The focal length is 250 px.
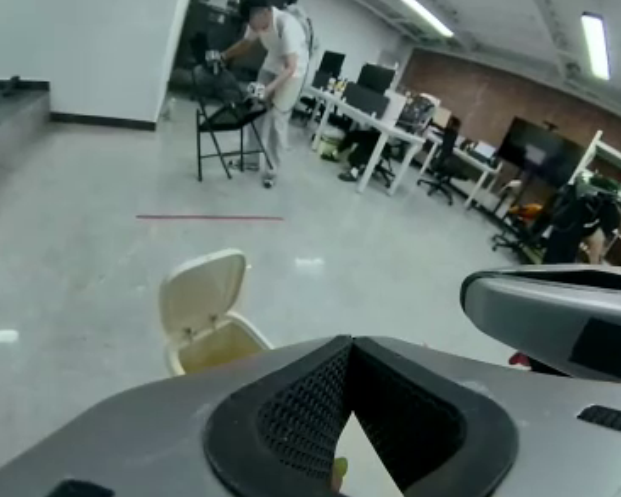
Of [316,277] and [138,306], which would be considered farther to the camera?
[316,277]

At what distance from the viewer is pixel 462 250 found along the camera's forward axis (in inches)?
88.94

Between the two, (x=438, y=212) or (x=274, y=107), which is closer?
(x=274, y=107)

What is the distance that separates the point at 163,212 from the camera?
1.367 m

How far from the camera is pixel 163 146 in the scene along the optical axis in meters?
1.954

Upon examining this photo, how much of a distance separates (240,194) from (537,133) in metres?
3.899

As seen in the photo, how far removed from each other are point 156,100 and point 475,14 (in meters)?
4.343

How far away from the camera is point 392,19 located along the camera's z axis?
11.837ft

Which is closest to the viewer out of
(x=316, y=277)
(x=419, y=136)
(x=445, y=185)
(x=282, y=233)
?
(x=316, y=277)

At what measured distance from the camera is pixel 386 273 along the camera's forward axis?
1.605 meters

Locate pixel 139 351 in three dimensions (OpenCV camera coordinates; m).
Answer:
(-0.587, 0.364, 0.802)

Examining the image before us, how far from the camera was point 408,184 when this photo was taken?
11.190 ft

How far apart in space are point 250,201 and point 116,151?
113.9 cm

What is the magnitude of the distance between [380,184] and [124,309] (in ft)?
9.295

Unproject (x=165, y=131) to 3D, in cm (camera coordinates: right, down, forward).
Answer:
(-143.6, -108.6, 219.5)

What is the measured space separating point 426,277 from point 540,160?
2.853 meters

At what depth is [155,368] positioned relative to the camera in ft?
2.561

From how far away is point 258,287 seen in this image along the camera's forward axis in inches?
47.64

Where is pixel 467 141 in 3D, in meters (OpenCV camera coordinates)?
(2.743, -1.845, 3.734)

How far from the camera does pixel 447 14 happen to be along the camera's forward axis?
274.2 cm

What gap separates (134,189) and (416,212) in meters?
2.544

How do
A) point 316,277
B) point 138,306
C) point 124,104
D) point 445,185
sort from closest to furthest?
point 138,306 < point 316,277 < point 124,104 < point 445,185

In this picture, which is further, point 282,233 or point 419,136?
point 419,136
